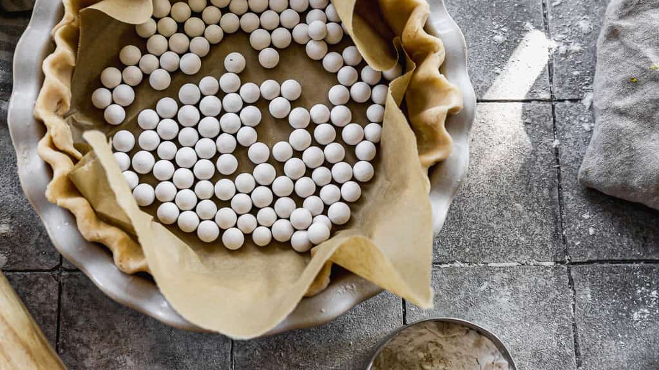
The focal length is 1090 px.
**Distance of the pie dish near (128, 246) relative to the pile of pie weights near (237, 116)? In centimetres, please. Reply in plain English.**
In the real scene, the pile of pie weights near (237, 116) and the pie dish near (128, 246) are separated by 12 centimeters, point to point.

